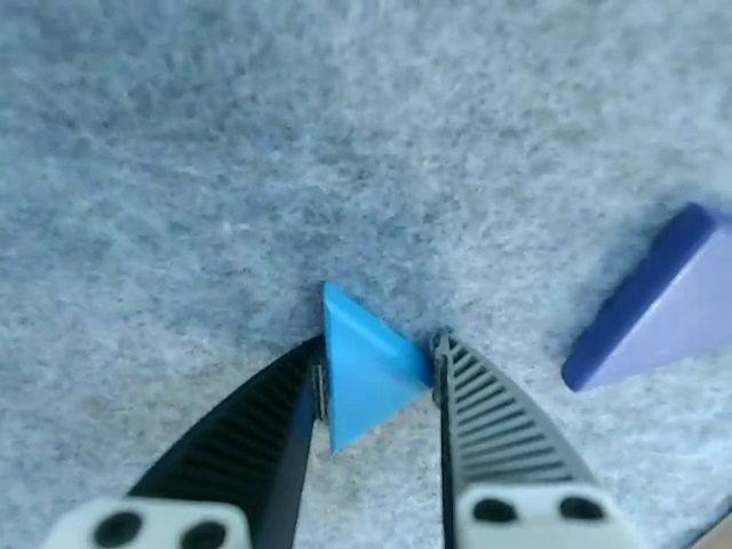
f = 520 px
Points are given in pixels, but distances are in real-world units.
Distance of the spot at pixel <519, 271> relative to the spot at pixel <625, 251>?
~2 cm
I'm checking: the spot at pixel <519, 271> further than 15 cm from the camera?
no
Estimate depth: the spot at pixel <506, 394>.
~10 cm
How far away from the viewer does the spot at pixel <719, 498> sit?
~15 cm
